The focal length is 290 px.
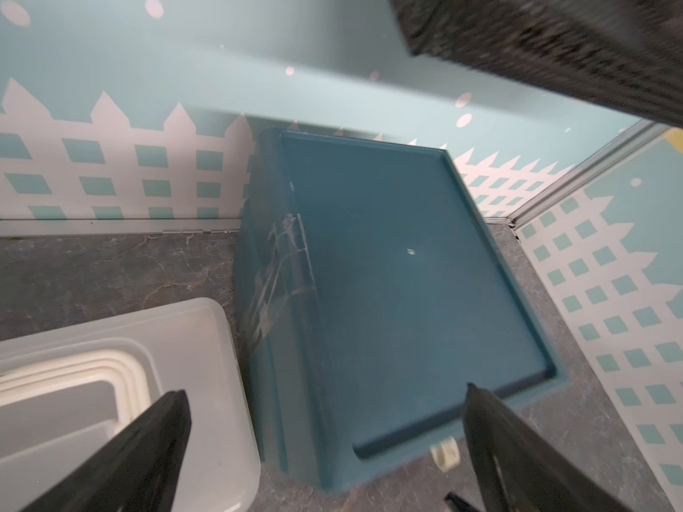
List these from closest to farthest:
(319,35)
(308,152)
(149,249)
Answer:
(308,152) → (319,35) → (149,249)

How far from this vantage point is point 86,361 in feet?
0.587

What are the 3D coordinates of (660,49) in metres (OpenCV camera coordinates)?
(0.162, -0.099, 0.155)

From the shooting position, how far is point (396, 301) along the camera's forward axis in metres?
0.186

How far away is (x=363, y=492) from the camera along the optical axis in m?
0.326

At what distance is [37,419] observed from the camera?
0.156 metres

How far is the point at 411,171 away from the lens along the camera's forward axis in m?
0.258

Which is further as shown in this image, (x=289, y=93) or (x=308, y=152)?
(x=289, y=93)

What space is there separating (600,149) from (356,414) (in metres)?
0.742

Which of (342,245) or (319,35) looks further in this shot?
(319,35)

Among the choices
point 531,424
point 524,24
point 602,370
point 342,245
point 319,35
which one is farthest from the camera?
point 602,370

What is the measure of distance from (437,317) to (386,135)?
28.2 centimetres

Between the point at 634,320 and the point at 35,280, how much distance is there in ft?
3.119

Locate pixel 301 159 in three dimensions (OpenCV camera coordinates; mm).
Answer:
(-30, -67, 207)

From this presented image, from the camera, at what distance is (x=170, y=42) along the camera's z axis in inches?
8.81

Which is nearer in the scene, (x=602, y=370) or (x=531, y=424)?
(x=531, y=424)

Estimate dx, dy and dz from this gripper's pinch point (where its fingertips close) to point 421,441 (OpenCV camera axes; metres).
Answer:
(0.046, 0.038, 0.051)

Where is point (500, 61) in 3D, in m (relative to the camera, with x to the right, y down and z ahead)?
(0.071, -0.082, 0.132)

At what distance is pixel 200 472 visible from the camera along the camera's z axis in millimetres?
178

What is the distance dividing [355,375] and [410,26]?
15.3 cm

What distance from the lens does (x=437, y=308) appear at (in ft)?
0.651

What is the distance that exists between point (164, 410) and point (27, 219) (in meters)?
0.396

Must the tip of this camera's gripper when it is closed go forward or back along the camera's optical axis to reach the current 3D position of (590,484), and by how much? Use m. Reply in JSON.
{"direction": "back", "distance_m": 0.032}

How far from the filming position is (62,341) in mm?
177

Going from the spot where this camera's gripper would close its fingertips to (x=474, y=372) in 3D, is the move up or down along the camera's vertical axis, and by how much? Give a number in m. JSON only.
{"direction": "down", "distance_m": 0.020}

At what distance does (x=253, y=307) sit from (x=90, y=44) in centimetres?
23.6

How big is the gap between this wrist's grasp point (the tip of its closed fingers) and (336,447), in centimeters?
5.0
